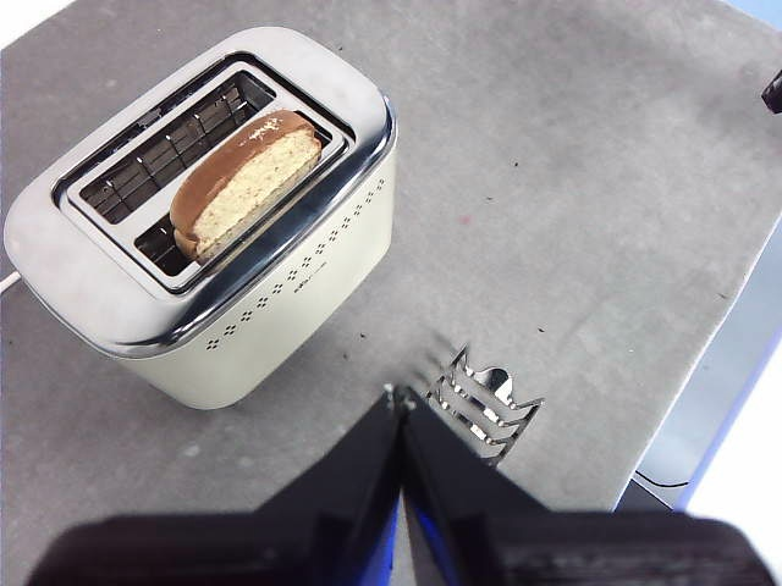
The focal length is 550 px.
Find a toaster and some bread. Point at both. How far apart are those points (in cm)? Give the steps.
Toaster: pixel (204, 330), depth ≈ 33.2 cm
Bread: pixel (264, 159), depth ≈ 32.3 cm
Gap across the image ≈ 10.7 cm
Depth gap = 33.2 - 32.3 = 0.9 cm
Distance = sqrt(gap across the image^2 + depth gap^2) = sqrt(10.7^2 + 0.9^2) = 10.7 cm
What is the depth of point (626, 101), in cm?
63.1
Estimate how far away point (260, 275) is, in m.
0.341
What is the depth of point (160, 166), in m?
0.393
